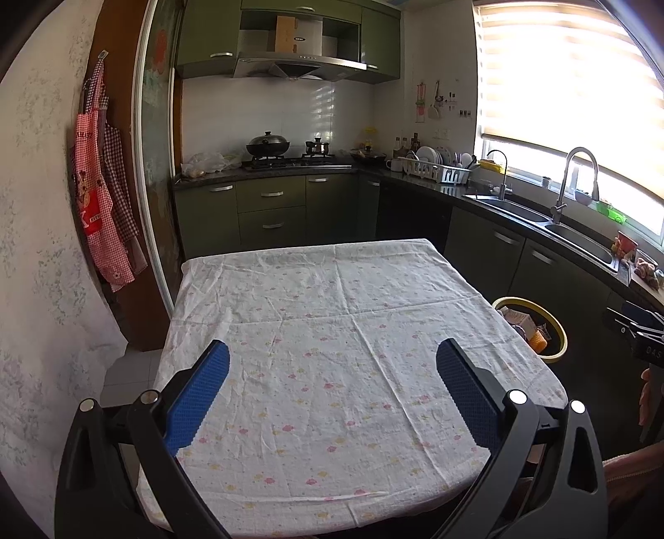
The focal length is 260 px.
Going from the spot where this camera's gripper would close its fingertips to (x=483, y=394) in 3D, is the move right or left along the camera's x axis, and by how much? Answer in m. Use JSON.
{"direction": "right", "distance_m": 0.052}

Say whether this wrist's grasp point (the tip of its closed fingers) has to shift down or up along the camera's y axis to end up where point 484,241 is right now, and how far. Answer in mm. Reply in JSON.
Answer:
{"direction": "up", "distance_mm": 170}

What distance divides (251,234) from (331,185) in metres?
0.633

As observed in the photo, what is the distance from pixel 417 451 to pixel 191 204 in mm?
1607

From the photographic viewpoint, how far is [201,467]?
7.17 inches

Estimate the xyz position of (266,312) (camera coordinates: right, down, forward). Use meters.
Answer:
(-0.106, 0.065, 0.417)

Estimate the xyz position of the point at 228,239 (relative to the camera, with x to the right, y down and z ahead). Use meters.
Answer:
(-0.653, -0.223, 1.559)

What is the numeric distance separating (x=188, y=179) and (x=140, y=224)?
71.0cm

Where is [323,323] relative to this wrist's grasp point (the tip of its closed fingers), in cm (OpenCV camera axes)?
(-1.0, 4.4, 27.0)

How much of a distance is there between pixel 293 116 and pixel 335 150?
19.07 inches

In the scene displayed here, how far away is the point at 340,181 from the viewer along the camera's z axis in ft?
5.554

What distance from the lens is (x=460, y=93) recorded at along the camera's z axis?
4.128ft

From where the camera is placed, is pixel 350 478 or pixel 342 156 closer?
pixel 350 478

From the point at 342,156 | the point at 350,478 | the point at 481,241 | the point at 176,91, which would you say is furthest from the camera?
the point at 342,156

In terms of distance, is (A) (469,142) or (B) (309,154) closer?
(A) (469,142)

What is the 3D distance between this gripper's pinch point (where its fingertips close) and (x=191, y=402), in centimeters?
7.6

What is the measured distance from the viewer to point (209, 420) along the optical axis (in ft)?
0.771

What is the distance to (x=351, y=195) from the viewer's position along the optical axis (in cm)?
177.2

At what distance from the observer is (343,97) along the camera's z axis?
1.859m

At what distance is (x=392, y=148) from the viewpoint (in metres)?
1.889

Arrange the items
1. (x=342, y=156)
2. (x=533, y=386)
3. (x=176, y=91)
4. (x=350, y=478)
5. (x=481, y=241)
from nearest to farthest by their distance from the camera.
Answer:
(x=350, y=478) < (x=533, y=386) < (x=481, y=241) < (x=176, y=91) < (x=342, y=156)

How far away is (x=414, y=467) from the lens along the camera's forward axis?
0.643 ft

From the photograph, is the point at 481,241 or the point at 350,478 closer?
the point at 350,478

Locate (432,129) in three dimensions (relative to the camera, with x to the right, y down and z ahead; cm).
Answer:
(77.0, -107.8, 158.6)

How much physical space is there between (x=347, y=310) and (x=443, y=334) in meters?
0.165

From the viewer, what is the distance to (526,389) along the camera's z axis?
10.28 inches

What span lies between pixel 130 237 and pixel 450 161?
6.215 ft
